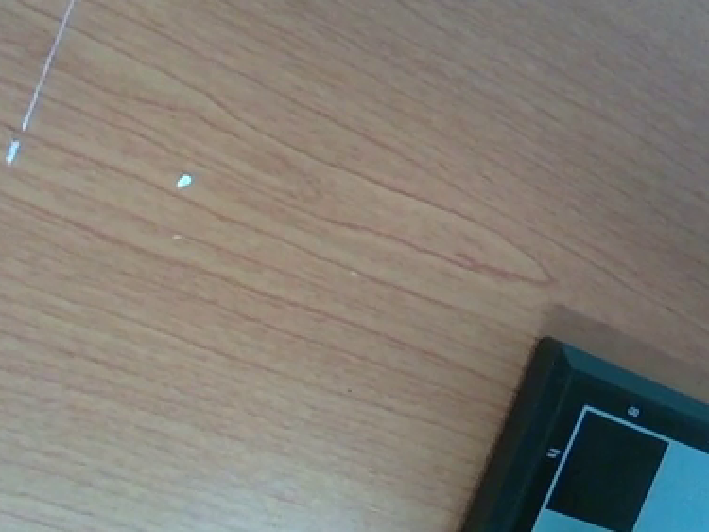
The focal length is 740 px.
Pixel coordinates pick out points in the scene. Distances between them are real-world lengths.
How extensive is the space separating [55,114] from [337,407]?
105mm

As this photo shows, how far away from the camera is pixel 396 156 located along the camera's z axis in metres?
0.211

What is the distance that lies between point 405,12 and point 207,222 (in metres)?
0.079

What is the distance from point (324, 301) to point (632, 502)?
0.111 m

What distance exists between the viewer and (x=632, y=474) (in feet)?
0.694

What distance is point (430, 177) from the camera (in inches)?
8.39

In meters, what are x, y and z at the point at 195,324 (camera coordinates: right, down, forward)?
(-0.042, 0.016, 0.204)

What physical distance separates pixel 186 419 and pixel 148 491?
0.022 m

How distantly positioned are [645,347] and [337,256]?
0.104 metres

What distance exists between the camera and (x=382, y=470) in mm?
215

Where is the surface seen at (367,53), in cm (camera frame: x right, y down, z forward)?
(0.4, -5.7, 20.8)

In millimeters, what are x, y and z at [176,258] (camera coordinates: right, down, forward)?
(-46, -2, 202)

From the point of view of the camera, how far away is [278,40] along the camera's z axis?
204 millimetres

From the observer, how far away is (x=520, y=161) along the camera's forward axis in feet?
0.714

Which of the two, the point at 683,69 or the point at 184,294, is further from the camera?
the point at 683,69

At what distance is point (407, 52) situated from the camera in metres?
0.210

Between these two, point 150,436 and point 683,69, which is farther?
point 683,69

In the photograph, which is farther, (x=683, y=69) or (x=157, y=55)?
(x=683, y=69)

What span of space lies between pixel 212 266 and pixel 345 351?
4.3 centimetres

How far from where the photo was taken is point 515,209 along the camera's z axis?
0.218 meters

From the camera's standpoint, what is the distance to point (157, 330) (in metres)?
0.202
